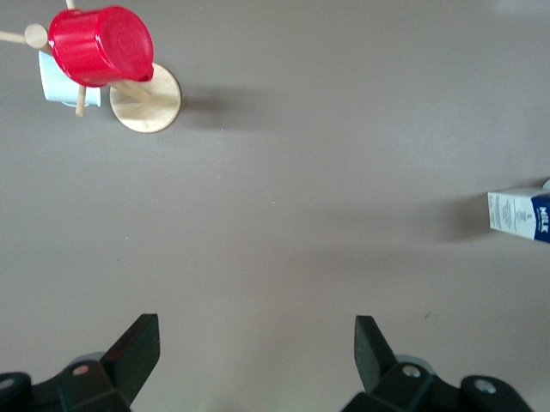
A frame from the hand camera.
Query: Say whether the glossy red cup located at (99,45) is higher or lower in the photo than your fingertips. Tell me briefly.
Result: In the photo, the glossy red cup located at (99,45) appears higher than the fingertips.
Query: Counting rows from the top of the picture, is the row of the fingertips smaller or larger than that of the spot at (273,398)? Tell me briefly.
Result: The row number is smaller for the fingertips.
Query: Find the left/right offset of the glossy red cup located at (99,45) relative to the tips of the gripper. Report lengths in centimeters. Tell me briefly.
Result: Just about 15.5 cm left.
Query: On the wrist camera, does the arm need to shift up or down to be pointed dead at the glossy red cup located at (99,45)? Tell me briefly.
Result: Needs to go up.
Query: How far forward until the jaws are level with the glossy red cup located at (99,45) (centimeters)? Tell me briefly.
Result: 15.8 cm forward.
